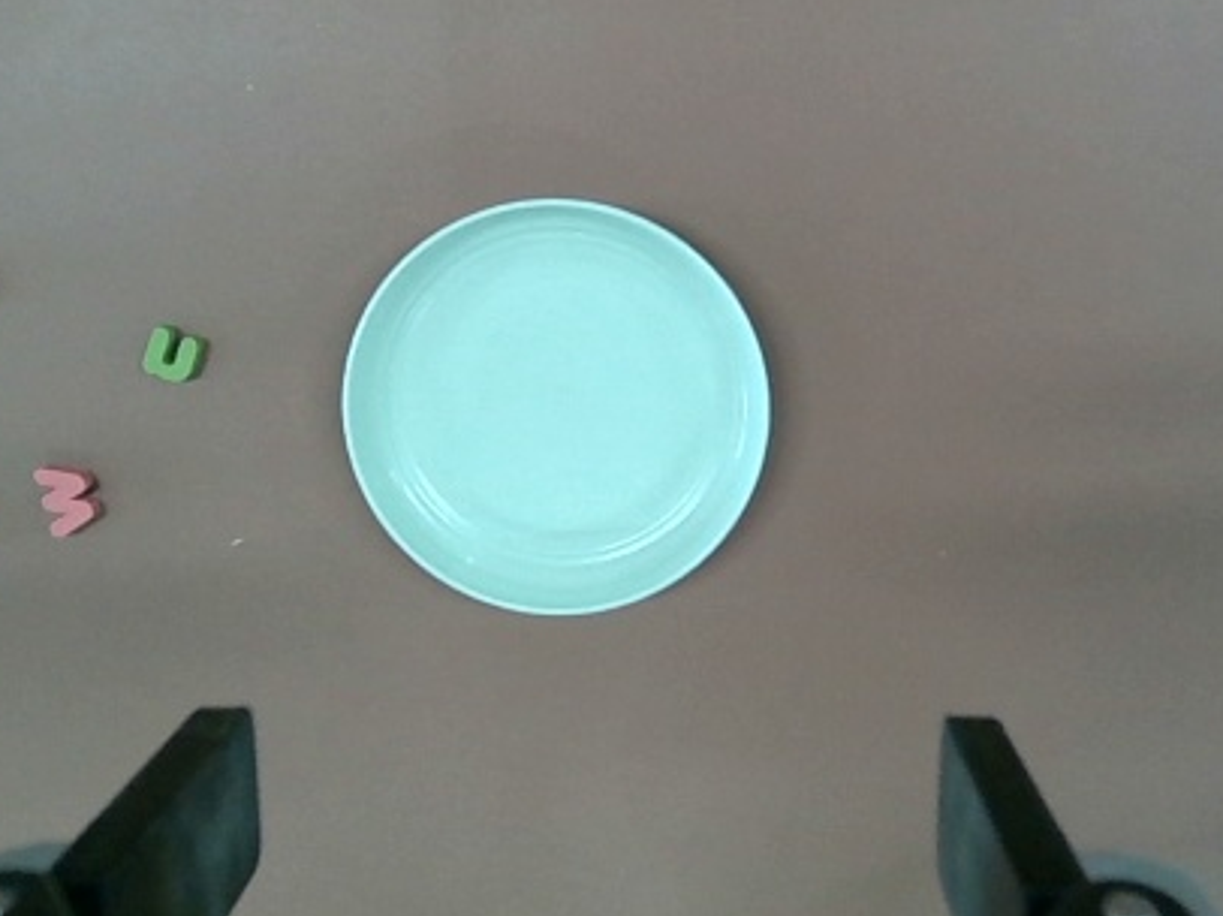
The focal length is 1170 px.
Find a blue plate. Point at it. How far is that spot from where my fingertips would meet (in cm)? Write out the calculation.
Where the fingertips would meet: at (608, 742), depth: about 16.4 cm
Blue plate: at (552, 375), depth: about 56.1 cm
Ahead = object depth - fingertip depth = 56.1 - 16.4 = 39.7 cm
Right of the fingertips: about -5.3 cm
Down from the fingertips: about -3.2 cm
Distance = sqrt(ahead^2 + right^2 + down^2) = sqrt(39.7^2 + (-5.3)^2 + (-3.2)^2) = 40.2 cm
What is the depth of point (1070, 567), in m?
0.57
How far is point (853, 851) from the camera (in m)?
0.60
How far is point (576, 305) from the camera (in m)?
0.55
